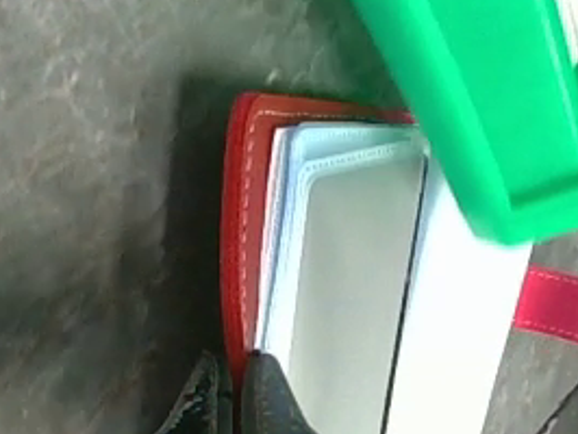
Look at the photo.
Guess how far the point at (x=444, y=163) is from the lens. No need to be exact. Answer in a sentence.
The distance between the lens and the point at (x=444, y=163) is 16 cm.
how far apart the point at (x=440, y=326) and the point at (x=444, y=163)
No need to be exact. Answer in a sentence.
The straight-line distance between the point at (x=440, y=326) and the point at (x=444, y=163) is 6 cm.
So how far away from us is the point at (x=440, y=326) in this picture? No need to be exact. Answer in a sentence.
The point at (x=440, y=326) has a depth from the camera of 21 cm.
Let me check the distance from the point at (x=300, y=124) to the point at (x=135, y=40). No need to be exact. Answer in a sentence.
The distance separating the point at (x=300, y=124) and the point at (x=135, y=40) is roughly 3 cm.
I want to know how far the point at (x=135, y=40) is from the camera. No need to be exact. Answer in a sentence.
The depth of the point at (x=135, y=40) is 13 cm.
